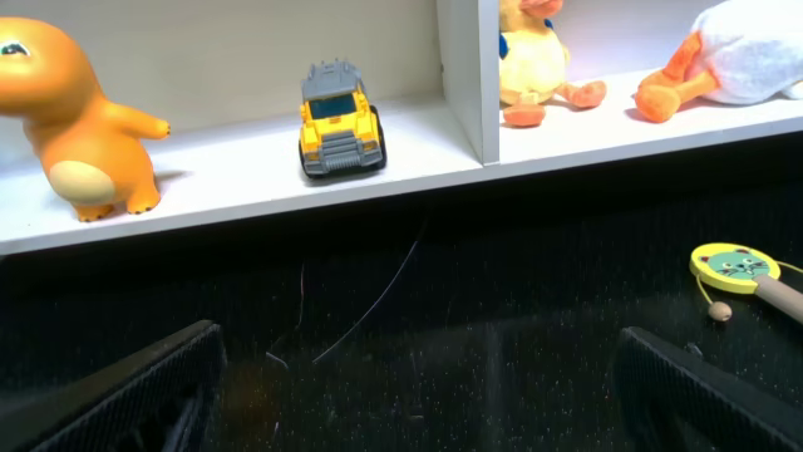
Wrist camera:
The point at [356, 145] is 12.7 cm above the table.
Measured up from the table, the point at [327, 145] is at 13.0 cm.
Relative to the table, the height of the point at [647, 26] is 14.5 cm.
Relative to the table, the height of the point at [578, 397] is 0.0 cm.
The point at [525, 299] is 0.0 cm above the table.
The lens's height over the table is 23.0 cm.
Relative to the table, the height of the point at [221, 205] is 9.7 cm.
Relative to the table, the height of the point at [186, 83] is 15.1 cm.
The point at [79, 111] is 17.5 cm above the table.
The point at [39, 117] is 17.7 cm above the table.
